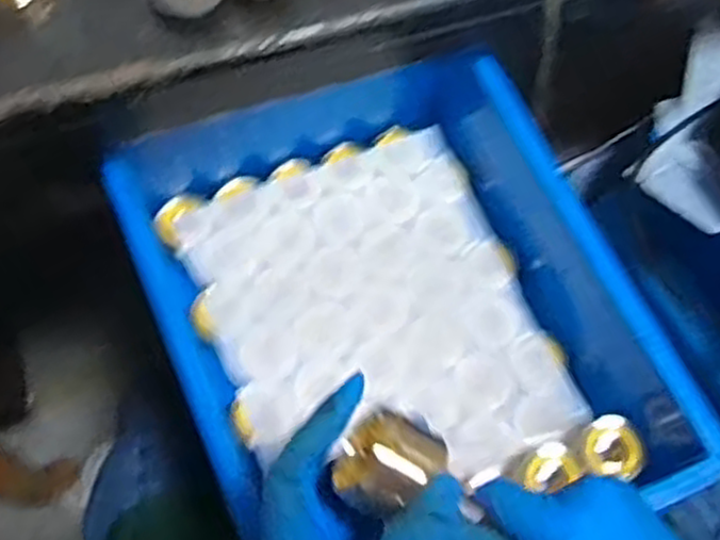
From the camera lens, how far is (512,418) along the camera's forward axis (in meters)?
0.527

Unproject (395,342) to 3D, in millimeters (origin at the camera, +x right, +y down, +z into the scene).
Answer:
(24, 50, 547)

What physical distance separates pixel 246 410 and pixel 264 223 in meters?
0.144

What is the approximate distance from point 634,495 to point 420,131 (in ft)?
1.097

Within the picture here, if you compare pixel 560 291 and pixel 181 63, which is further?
pixel 560 291

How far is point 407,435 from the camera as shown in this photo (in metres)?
0.318

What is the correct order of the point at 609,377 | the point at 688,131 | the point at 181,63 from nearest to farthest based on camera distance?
the point at 181,63 → the point at 609,377 → the point at 688,131

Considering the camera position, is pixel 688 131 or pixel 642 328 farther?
pixel 688 131

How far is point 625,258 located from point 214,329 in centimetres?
39.8

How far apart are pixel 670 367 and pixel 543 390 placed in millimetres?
100

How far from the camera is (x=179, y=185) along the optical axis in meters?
0.581

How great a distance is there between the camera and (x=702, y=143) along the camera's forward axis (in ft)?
2.190

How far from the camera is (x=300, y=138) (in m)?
0.610

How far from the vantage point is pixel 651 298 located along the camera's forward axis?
72.6 cm

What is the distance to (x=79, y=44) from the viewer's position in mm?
428

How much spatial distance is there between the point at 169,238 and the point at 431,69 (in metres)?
0.227

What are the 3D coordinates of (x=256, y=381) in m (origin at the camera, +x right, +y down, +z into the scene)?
(-0.067, 0.072, 0.515)

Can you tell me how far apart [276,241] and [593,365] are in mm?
236

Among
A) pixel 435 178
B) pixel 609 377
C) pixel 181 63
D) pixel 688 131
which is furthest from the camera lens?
pixel 688 131

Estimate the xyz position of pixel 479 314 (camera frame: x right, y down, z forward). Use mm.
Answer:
(83, 31, 554)

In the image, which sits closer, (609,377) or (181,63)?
(181,63)

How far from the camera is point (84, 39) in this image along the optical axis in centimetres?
42.8

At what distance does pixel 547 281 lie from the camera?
0.560 m
